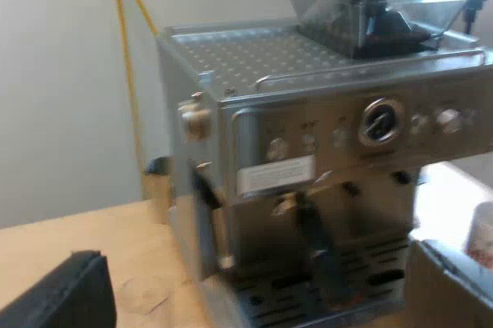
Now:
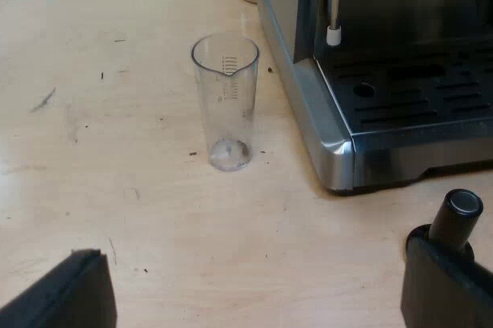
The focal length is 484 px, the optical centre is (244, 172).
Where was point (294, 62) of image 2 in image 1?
[201, 280]
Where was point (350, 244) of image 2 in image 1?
out of view
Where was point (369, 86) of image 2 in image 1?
[260, 295]
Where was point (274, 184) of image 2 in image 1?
out of view
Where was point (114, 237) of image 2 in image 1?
out of view
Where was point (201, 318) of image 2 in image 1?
out of view
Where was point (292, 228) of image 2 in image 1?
out of view
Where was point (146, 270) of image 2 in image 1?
out of view
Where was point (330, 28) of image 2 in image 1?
[224, 255]
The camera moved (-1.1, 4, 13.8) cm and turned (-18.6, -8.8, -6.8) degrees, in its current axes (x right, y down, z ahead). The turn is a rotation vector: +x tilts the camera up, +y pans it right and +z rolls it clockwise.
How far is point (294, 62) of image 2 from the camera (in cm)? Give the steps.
Match in image 1: (201, 280)
Lens distortion: small
Without the rotation = (201, 280) rotated by (18.6, 8.8, 6.8) degrees = (273, 120)
Shift in y = 120 - 62 = 58 px
Pixels from centre = 120 - 172 = -52 px
Depth = (focal length · move down - pixels from centre · move ahead) / shift = (484 · 4 - (-52) · 13.8) / 58 = (1936 - (-717.6)) / 58 = 2653.6 / 58 = 45.8 cm
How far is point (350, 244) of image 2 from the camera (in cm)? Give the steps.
Match in image 1: out of view, so can't triangulate
Depth by eye ≈ 38.3 cm
